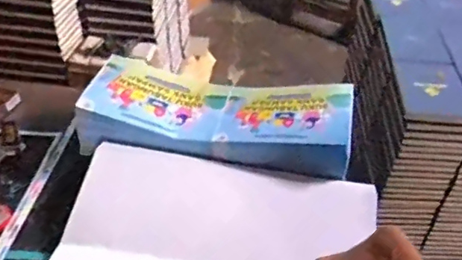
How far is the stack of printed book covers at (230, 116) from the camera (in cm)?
60.3
